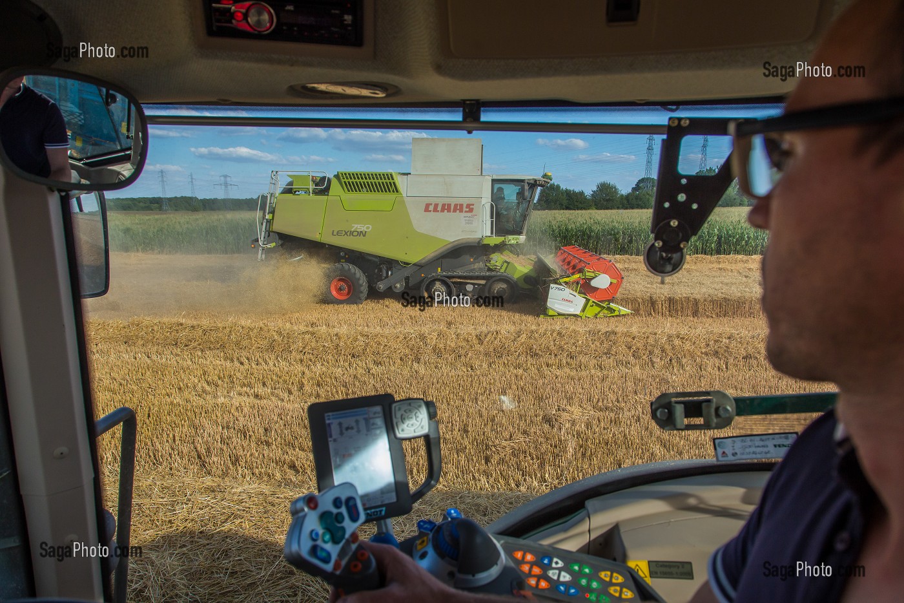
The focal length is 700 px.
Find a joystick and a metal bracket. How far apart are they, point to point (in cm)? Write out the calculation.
Joystick: pixel (331, 539), depth ~ 82.8 cm
Metal bracket: pixel (731, 406), depth ~ 108.0 cm
Offset across the image ~ 58.3 cm
Depth offset = 108.0 - 82.8 = 25.2 cm
Distance = sqrt(offset across the image**2 + depth offset**2) = sqrt(58.3**2 + 25.2**2) = 63.5 cm
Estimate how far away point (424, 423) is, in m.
0.98
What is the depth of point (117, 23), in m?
0.88
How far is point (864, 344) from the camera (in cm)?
70.9
